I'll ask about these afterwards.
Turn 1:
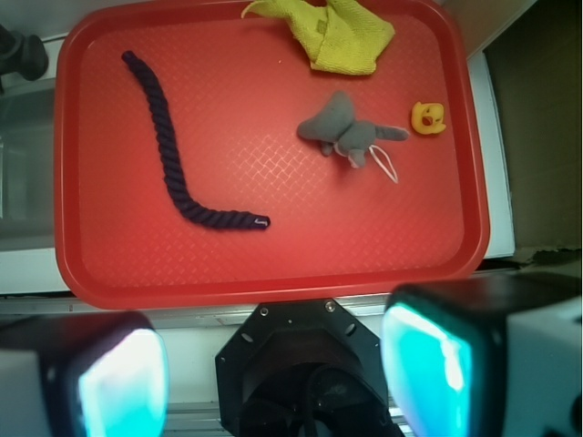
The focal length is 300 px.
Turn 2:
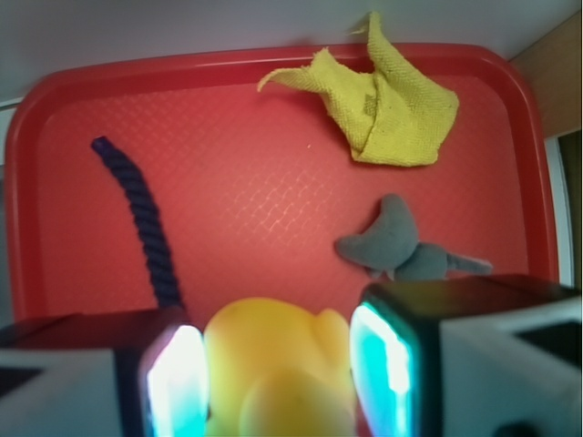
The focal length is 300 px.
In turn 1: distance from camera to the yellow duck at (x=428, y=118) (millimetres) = 279
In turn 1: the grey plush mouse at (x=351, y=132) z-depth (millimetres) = 258
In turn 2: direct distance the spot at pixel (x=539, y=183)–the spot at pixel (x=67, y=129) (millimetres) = 371
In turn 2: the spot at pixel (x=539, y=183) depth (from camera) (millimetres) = 217
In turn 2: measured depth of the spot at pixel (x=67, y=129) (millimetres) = 225
